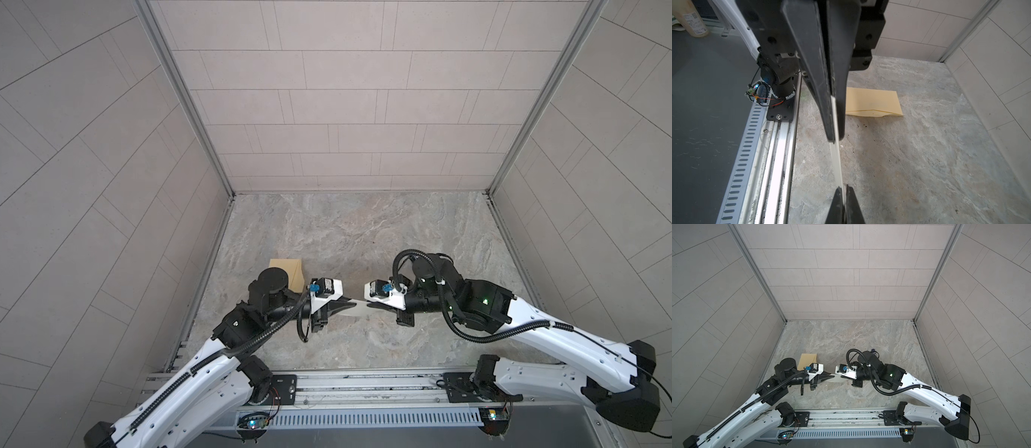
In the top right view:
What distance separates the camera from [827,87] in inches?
3.00

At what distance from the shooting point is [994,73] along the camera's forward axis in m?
0.560

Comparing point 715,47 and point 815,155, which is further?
point 715,47

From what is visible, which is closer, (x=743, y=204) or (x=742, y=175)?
(x=743, y=204)

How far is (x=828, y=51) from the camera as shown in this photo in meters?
0.078

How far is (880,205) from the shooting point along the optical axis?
31.3 centimetres

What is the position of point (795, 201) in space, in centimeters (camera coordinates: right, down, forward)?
(-13.1, 19.5, 27.8)

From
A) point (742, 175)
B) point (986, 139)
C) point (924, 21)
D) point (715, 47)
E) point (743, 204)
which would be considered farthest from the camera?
point (924, 21)

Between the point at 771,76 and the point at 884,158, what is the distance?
0.362 meters

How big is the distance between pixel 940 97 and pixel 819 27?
64.0 centimetres

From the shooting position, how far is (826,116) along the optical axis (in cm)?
7.7

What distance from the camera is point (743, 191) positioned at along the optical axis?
262 millimetres

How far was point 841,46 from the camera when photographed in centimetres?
7.7

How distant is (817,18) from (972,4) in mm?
803

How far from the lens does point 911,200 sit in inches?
13.21

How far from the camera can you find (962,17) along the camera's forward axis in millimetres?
622

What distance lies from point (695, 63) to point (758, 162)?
392mm

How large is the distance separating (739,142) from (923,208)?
1.654ft

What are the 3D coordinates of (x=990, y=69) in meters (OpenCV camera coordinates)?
(0.561, -0.159, 0.573)

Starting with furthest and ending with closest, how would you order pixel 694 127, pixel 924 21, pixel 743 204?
pixel 924 21, pixel 694 127, pixel 743 204

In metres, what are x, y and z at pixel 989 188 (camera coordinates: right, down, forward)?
(0.422, 0.220, 0.405)

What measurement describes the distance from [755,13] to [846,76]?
6.6 cm

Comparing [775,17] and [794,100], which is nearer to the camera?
[775,17]
